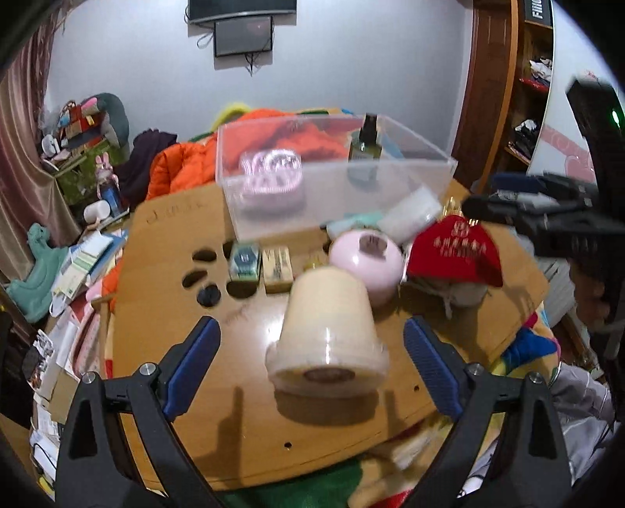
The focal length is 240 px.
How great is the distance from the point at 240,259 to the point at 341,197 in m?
0.107

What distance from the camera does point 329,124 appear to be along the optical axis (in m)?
0.308

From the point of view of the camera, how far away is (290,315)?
129 millimetres

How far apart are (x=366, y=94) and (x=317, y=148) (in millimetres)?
1812

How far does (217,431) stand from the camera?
11.6cm

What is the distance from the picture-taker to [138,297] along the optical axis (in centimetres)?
17.7

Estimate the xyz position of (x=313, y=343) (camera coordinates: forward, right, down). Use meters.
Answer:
(0.102, 0.000, 0.040)

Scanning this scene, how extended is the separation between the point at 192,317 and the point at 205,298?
0.019 m

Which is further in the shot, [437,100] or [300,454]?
[437,100]

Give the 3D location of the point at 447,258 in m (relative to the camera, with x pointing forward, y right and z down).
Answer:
(0.157, 0.099, 0.005)

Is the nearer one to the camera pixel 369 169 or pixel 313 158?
pixel 369 169

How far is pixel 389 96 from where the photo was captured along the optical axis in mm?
1696

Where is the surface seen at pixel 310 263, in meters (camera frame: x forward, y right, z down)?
(0.216, -0.002, 0.010)

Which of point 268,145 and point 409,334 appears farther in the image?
point 268,145

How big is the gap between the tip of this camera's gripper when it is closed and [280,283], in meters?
0.063

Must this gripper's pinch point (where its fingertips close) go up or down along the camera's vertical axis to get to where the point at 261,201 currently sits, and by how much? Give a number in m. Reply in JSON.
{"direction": "up", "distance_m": 0.077}

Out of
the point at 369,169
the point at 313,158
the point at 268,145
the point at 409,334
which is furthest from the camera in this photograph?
the point at 313,158

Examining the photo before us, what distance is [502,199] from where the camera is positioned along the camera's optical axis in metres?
0.112

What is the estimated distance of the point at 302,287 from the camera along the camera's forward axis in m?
0.142

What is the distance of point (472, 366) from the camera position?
0.211 ft

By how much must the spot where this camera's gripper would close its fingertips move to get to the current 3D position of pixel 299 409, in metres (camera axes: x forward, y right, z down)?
(0.002, -0.009, 0.068)

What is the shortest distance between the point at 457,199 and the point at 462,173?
2.271 metres

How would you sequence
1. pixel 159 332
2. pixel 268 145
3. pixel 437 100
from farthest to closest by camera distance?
1. pixel 437 100
2. pixel 268 145
3. pixel 159 332

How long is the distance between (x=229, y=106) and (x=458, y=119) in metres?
2.212

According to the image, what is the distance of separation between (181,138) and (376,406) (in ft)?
6.421

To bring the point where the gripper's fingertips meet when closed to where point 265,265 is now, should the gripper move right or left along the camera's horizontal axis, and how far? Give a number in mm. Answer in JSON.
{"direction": "left", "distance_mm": 39}

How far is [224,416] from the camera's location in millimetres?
124
